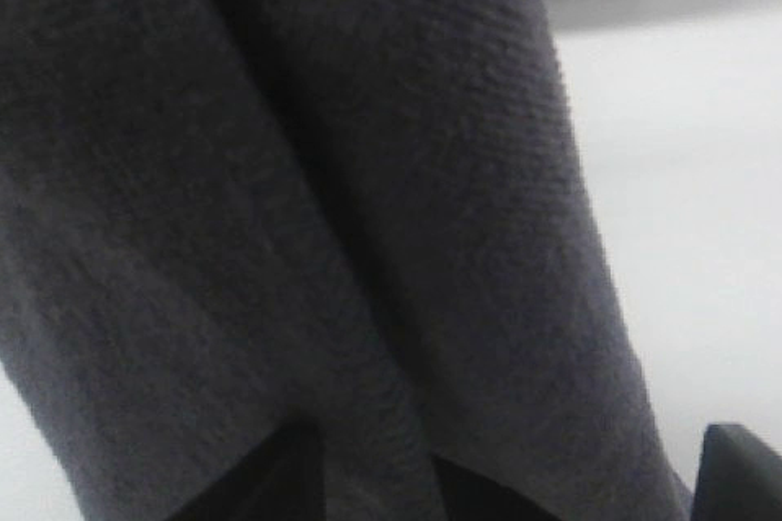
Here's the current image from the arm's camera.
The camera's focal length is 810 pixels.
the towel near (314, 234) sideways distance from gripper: Left: 24 mm.
